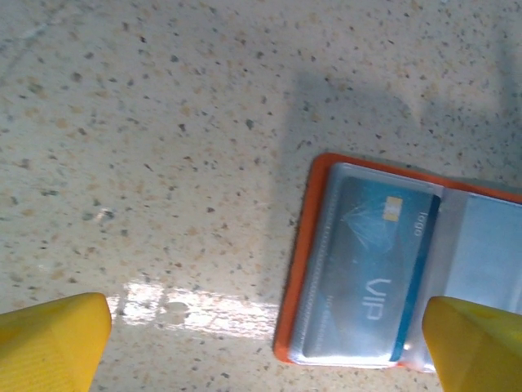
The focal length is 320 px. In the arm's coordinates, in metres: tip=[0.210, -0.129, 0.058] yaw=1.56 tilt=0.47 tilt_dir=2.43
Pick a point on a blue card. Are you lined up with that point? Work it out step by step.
Blue card: pixel (371, 278)
Spot straight below the gripper: (230, 260)
Gap right in the image ≈ 0.064 m
Gap up in the image ≈ -0.011 m
Image right, in the arm's axes = (cos(yaw), sin(yaw)) = (cos(1.56), sin(1.56)) = (0.011, 1.000)
Image up, in the arm's axes = (-sin(yaw), cos(yaw)) = (-1.000, 0.011)
Move = gap right · image right + gap up · image up = 0.064 · (0.011, 1.000) + (-0.011) · (-1.000, 0.011) = (0.012, 0.064) m
Target = tip + move = (0.210, -0.129) + (0.012, 0.064) = (0.222, -0.065) m
Distance to move = √(0.012² + 0.064²) = 0.065 m
Lined up (within 0.02 m)? 0.065 ≥ 0.02, so no
